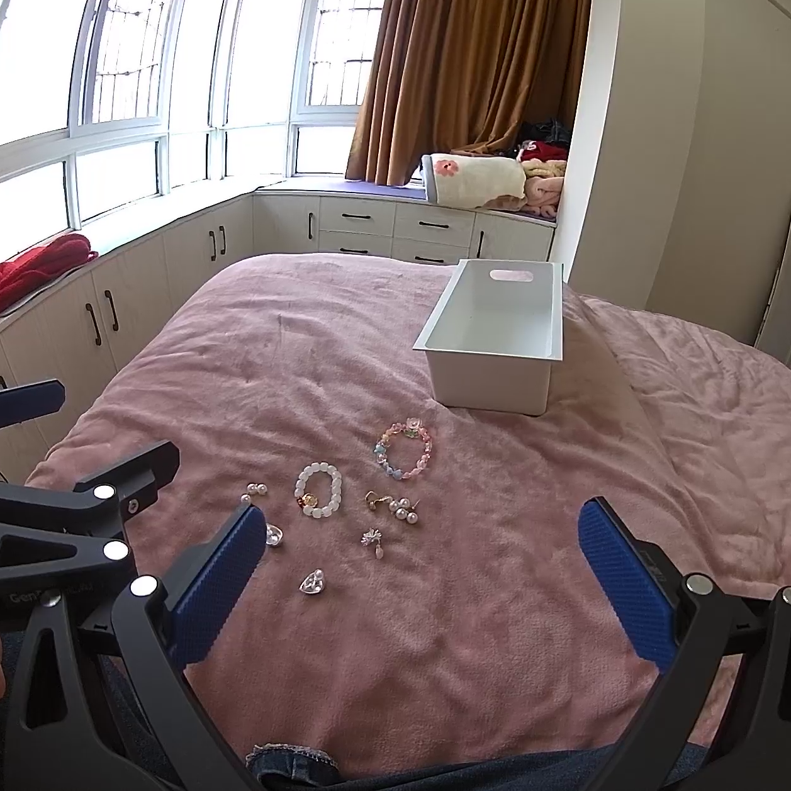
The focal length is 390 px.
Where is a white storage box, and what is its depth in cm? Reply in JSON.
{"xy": [491, 338], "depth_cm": 65.4}
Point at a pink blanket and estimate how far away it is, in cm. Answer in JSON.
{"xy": [481, 642], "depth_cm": 27.6}
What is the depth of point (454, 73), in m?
1.546
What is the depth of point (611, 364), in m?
0.578
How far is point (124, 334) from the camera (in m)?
0.918
